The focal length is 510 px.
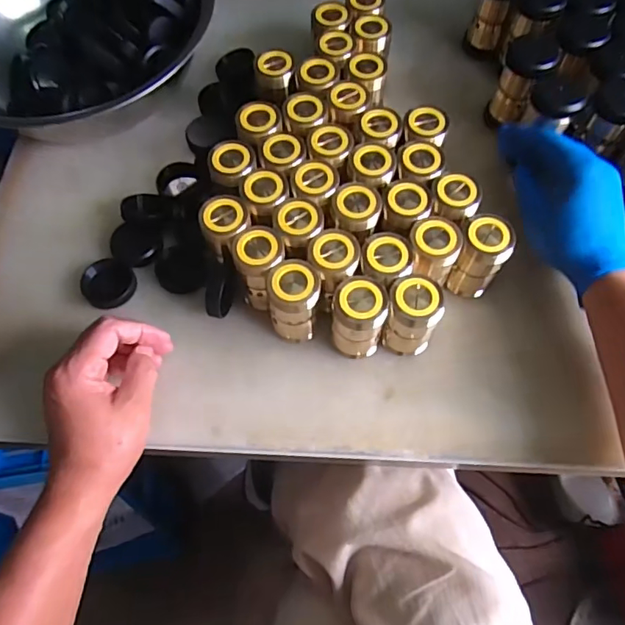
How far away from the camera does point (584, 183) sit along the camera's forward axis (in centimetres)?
39.2

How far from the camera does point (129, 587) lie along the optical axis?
0.999m

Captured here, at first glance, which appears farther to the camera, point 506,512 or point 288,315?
point 506,512

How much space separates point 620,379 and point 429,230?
0.177 m

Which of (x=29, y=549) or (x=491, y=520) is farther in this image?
(x=491, y=520)

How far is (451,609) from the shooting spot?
1.331ft

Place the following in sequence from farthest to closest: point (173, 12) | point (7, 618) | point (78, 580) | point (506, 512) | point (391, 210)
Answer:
point (506, 512), point (173, 12), point (391, 210), point (78, 580), point (7, 618)

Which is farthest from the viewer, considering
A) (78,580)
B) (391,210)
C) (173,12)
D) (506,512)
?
(506,512)

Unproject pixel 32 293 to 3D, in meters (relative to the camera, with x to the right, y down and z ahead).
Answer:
(-0.251, -0.017, 0.462)

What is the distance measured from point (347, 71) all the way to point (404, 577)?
1.459ft

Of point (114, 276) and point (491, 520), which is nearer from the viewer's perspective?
point (114, 276)

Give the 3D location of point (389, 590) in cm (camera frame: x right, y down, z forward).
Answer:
(6.3, 22.8, 42.2)

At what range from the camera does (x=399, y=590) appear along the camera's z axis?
41.8 cm

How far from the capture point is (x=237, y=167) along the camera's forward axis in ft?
1.417

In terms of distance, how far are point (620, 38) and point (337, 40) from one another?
25.9cm

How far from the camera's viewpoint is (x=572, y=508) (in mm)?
997

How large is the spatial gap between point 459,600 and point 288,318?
26.0cm

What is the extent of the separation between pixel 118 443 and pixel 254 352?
0.134 meters

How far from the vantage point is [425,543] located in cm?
40.9

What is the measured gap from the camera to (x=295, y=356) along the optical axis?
1.449ft

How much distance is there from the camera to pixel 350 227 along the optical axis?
41.9 cm

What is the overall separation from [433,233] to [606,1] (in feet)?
1.039

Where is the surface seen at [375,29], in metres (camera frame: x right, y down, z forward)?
(0.061, -0.274, 0.499)
